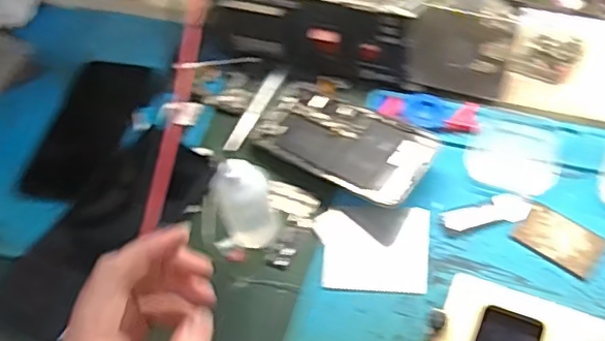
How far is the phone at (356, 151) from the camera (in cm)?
46.3
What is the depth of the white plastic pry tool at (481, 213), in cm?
43.8
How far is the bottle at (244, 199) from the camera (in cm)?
41.3
